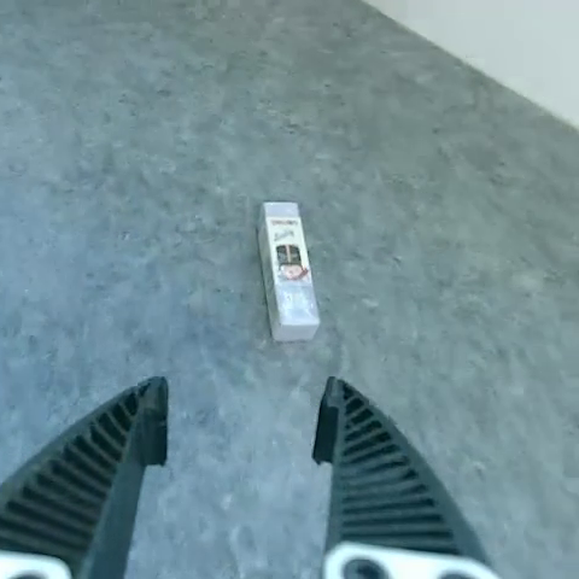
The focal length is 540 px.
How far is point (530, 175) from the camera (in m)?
0.28
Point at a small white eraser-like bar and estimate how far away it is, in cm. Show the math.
Position in the image: (288, 287)
Opposite edges: (276, 201), (297, 341)
Span in pixels = √((297 − 276)² + (341 − 201)²) = 142 px
True span ≈ 6.4 cm
Distance = focal length × true span / span in pixels = 540 × 6.4 / 142 = 24.3 cm
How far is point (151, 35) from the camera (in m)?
0.32
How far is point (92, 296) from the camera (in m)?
0.23
